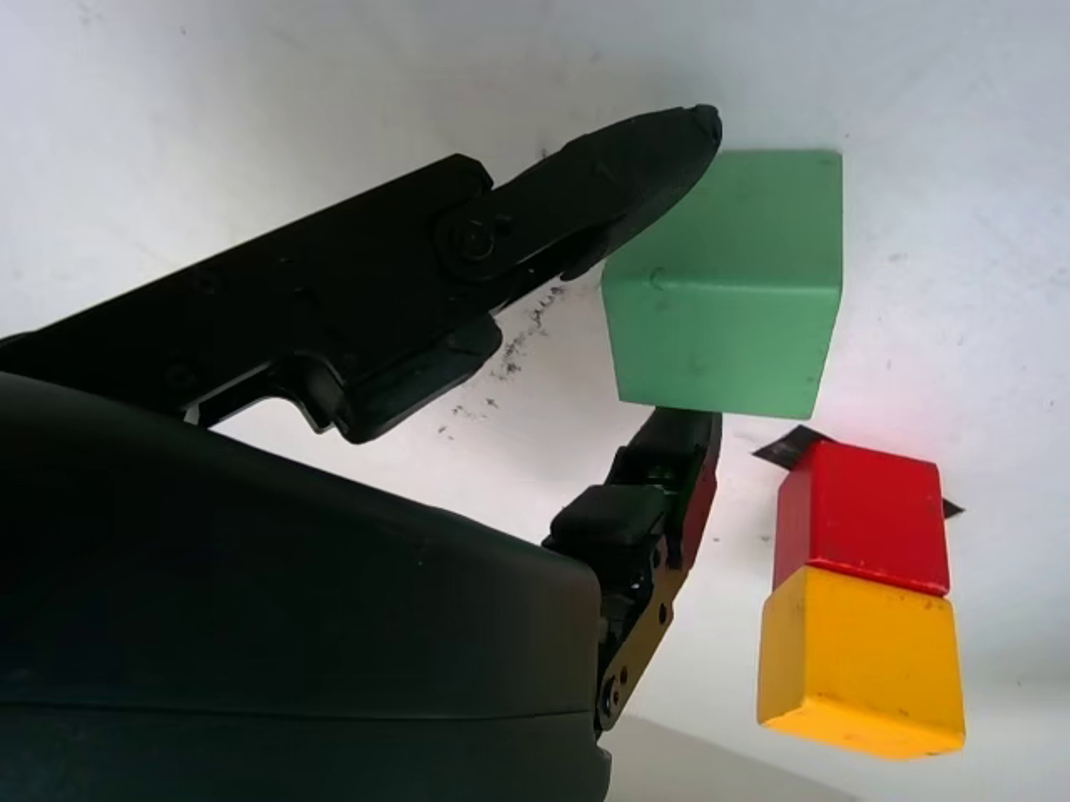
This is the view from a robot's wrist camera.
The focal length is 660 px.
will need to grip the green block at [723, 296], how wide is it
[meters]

0.046

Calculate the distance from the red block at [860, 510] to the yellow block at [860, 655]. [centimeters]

4.9

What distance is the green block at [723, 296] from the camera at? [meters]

0.132

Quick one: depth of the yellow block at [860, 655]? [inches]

8.0

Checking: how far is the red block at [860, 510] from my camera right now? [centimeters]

22.8

